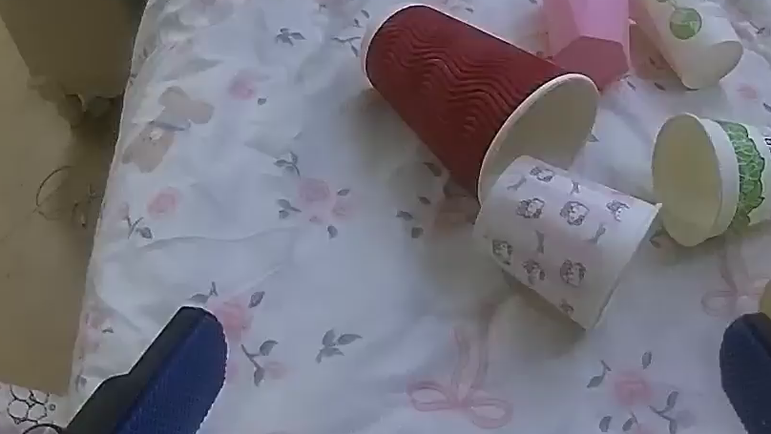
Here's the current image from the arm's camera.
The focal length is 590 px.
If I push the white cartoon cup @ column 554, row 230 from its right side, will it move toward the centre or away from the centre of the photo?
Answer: Toward the centre
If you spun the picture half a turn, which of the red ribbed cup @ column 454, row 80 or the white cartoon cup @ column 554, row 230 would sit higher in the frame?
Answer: The white cartoon cup
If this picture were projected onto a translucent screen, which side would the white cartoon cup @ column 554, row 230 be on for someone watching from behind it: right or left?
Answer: Left
